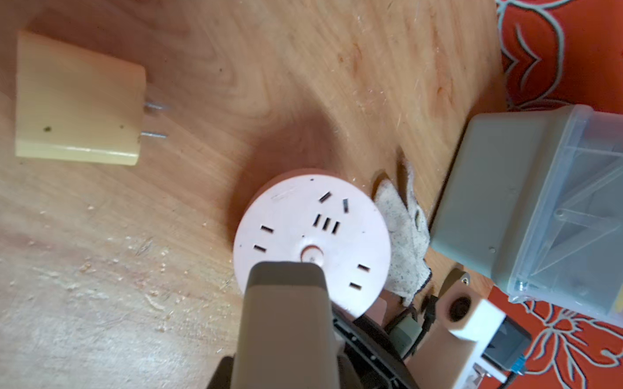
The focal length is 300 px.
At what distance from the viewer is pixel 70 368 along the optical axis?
146 millimetres

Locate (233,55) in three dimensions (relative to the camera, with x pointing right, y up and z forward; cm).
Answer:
(-4.7, 7.7, 17.5)

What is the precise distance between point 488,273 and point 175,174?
37.4 cm

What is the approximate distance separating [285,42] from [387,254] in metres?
0.149

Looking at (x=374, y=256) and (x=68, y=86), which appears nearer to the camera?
(x=68, y=86)

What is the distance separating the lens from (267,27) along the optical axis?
0.612 ft

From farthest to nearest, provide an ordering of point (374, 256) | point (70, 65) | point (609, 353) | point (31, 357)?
point (609, 353), point (374, 256), point (31, 357), point (70, 65)

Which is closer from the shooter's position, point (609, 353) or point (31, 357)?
point (31, 357)

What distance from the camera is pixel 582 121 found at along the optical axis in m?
0.364

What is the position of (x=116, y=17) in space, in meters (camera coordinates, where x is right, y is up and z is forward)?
(-0.090, 0.076, 0.130)

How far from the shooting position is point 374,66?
27.2cm

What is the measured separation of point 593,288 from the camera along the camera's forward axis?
1.098 ft

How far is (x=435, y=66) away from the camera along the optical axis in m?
0.349

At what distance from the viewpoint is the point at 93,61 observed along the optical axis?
0.367 ft

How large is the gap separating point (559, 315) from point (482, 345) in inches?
31.12

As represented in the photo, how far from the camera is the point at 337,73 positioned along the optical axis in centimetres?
24.1

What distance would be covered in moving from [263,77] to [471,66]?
0.334 meters

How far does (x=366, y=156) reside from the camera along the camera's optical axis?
0.296 m

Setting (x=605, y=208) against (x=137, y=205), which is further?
(x=605, y=208)

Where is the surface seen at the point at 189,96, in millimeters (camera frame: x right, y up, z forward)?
(-69, 52, 161)

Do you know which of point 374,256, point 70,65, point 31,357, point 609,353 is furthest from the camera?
point 609,353

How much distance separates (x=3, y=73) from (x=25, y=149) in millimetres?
34

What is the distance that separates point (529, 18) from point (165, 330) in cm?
55.3
